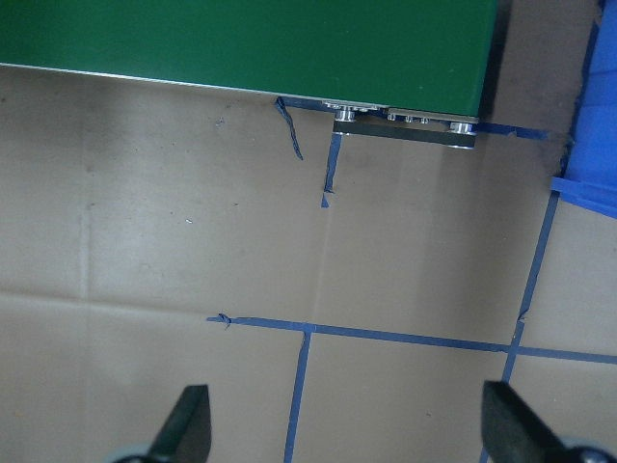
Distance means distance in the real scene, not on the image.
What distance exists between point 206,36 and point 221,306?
0.274 meters

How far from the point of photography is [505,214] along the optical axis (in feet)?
1.559

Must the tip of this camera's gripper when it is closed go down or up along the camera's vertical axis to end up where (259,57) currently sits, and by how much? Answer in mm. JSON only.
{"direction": "up", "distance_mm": 200}

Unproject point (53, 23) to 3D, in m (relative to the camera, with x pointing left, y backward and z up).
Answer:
(0.205, -0.356, 0.166)

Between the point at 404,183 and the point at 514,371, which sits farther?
the point at 514,371

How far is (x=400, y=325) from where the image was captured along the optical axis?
503mm

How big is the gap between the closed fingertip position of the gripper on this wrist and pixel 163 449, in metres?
0.069

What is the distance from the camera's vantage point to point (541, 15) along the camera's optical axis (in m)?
0.429

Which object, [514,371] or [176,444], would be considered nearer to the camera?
[176,444]

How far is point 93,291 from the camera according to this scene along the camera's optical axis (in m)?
0.485

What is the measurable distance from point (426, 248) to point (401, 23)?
0.745 ft

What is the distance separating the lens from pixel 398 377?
0.519m

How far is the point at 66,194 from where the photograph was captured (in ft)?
1.507

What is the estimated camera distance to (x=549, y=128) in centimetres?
45.5

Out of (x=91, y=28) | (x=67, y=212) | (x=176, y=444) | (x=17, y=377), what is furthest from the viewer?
(x=17, y=377)

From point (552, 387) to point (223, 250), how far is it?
41.6cm

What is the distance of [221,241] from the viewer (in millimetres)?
475

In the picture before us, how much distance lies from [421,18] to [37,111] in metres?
0.371

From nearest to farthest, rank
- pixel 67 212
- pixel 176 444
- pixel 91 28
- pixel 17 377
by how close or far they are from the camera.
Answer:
pixel 176 444 < pixel 91 28 < pixel 67 212 < pixel 17 377

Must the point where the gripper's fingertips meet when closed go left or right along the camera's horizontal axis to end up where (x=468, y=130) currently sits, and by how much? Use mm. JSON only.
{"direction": "right", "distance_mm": 123}

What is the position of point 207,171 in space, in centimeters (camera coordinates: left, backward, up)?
(10.5, -45.7, 6.1)

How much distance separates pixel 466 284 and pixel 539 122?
0.599 feet

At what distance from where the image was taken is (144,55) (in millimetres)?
363

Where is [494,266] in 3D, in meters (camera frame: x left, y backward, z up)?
(-0.200, -0.489, -0.038)

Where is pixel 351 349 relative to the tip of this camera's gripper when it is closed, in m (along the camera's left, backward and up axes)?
(-0.035, -0.349, -0.076)

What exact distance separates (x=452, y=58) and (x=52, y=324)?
48.7cm

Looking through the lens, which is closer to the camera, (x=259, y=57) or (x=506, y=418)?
(x=506, y=418)
